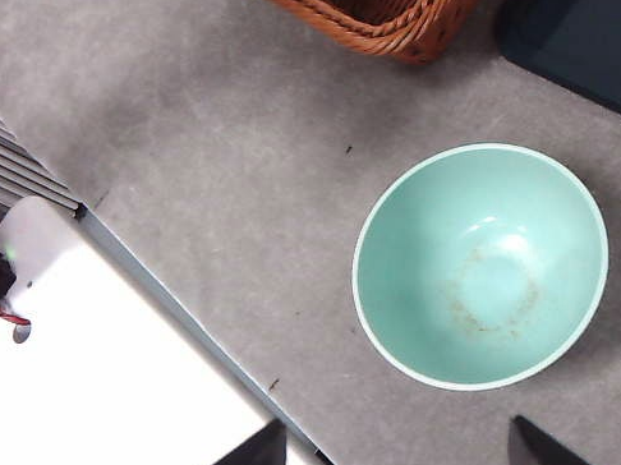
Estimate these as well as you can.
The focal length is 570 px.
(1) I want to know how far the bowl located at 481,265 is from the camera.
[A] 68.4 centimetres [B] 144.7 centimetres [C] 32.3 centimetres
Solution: C
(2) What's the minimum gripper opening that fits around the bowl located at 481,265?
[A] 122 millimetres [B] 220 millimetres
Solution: A
